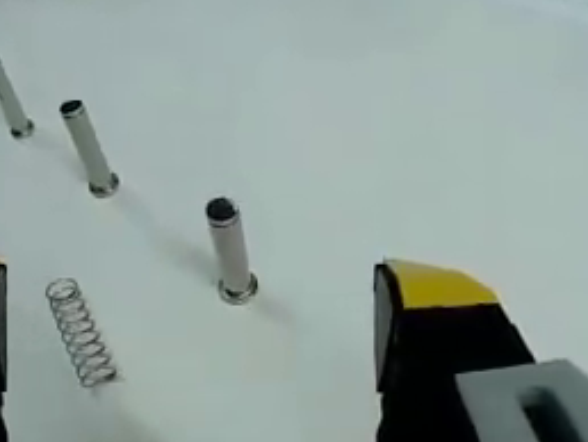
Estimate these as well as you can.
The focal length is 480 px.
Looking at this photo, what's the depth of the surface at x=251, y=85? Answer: 32.0 centimetres
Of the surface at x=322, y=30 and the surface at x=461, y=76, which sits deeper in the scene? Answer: the surface at x=322, y=30
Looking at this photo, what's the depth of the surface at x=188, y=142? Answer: 28.2 centimetres
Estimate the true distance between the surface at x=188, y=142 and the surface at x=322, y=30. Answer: 16.1 centimetres
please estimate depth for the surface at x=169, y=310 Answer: 20.8 centimetres
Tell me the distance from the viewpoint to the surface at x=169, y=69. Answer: 33.6 centimetres
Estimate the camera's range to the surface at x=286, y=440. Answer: 17.2 centimetres
